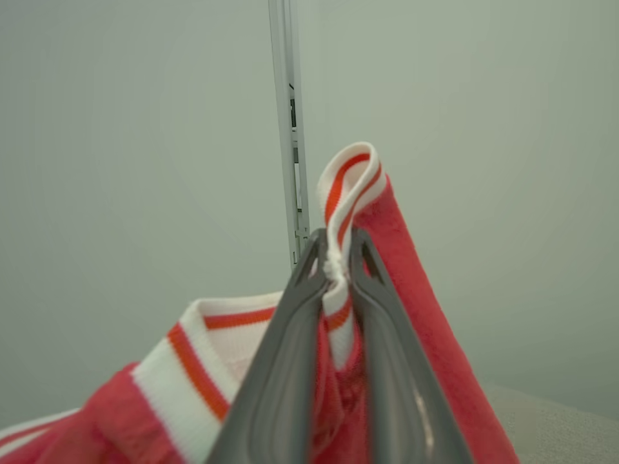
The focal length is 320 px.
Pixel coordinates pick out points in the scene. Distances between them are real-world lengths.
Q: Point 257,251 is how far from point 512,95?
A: 57 centimeters
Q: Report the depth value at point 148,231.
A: 62 centimeters
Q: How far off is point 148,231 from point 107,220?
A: 8 centimeters
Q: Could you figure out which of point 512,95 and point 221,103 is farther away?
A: point 221,103
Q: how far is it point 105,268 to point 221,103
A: 39 centimeters
